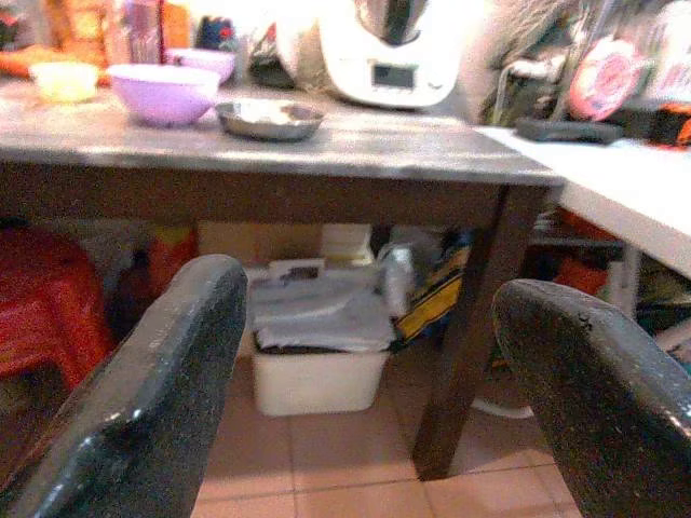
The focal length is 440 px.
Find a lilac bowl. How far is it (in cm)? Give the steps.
Position in the image: (176, 105)
Edge pixels: (114, 91), (214, 99)
Size in pixels = sqrt((214 - 114)^2 + (99 - 91)^2) = 100 px
Real size: about 12.6 cm
Distance from the camera = focal length * real size / size in pixels = 440 * 12.6 / 100 = 55.4 cm
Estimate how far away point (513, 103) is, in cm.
107.4
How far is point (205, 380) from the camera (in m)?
0.076
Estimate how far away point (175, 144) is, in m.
0.531
